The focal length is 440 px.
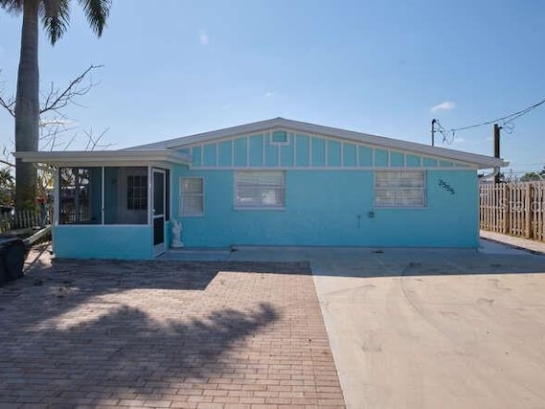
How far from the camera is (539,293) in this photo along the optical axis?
24.3 ft

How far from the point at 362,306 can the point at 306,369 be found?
251 cm

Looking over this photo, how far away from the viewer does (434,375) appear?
4092 millimetres

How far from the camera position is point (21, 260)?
864 cm

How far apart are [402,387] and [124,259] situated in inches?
345

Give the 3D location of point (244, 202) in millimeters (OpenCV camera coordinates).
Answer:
(-814, -57, 12857)

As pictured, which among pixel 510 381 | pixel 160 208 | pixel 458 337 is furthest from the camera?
pixel 160 208

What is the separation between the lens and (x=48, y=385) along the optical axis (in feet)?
12.9

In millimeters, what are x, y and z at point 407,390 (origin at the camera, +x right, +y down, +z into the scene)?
(1182, 1625, 3806)

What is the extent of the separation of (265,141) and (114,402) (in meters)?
9.68

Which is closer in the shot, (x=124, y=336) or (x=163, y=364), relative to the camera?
(x=163, y=364)

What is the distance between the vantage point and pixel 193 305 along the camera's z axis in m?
6.70

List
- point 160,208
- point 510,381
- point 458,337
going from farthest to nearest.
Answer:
point 160,208, point 458,337, point 510,381

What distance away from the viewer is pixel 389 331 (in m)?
5.42

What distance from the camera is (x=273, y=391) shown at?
12.5 feet

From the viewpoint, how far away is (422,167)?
1241cm

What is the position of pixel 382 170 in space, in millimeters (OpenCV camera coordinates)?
(3149, -986, 12440)

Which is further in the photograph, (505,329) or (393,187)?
(393,187)

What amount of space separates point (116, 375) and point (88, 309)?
259 centimetres

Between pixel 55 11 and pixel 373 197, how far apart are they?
13.2 m

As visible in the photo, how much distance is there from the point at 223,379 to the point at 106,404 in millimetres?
1011

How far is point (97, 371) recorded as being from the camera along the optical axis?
4.24 m

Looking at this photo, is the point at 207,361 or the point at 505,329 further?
the point at 505,329
